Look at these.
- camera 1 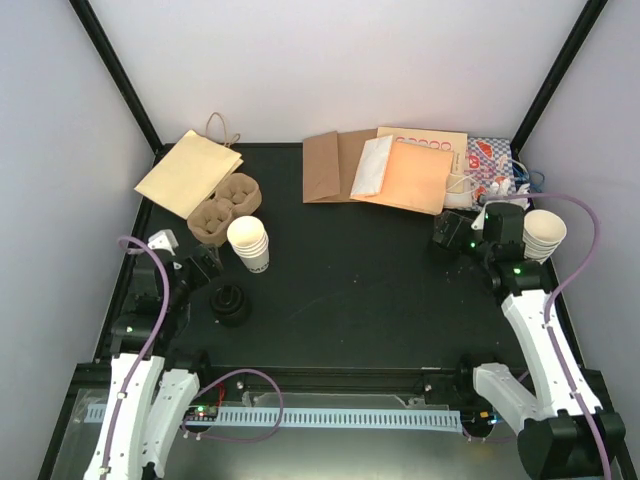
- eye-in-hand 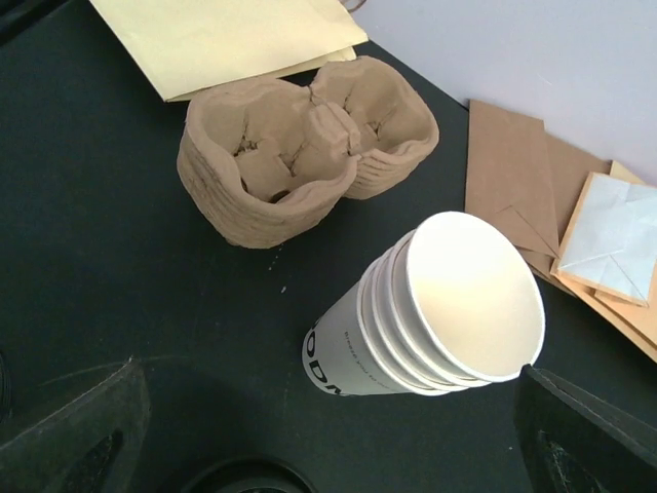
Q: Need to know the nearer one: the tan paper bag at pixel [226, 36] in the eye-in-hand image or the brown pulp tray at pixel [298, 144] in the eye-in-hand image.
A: Going with the brown pulp tray.
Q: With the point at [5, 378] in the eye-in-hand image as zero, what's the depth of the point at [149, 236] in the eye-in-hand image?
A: My estimate is 7 centimetres.
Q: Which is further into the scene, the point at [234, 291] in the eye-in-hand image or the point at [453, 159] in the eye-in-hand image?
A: The point at [453, 159] in the eye-in-hand image.
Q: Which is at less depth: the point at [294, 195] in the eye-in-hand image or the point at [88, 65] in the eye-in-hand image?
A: Should be the point at [294, 195] in the eye-in-hand image.
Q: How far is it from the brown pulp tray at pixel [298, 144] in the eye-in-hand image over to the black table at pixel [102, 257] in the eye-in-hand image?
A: Close to 16 centimetres.
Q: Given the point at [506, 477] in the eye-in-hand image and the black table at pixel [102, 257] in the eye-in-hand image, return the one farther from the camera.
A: I'd go with the point at [506, 477] in the eye-in-hand image.
